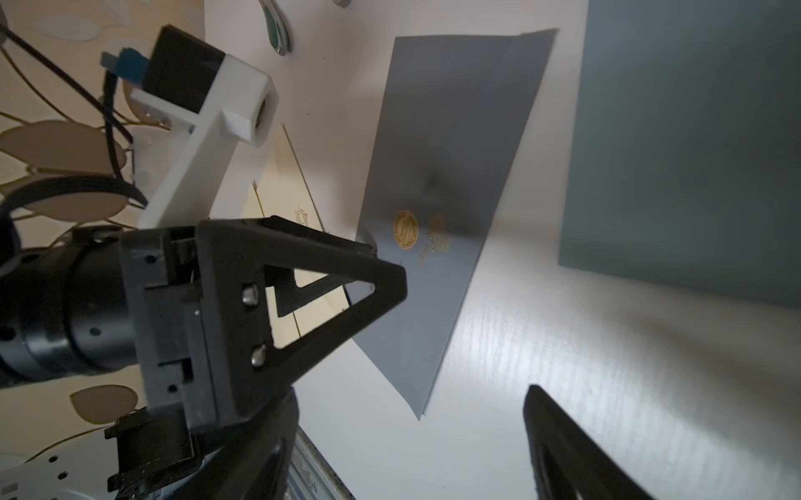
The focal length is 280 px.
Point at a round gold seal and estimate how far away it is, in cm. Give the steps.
Pixel: (404, 226)
Edges: (405, 210), (405, 248)
Apparent size = 248 - 210 = 38 px
Physical size ≈ 2.5 cm
Distance = focal length · physical size / apparent size = 280 · 2.5 / 38 = 18.4 cm
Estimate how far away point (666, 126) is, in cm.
10.2
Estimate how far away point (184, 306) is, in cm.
9.8
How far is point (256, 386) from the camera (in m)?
0.098
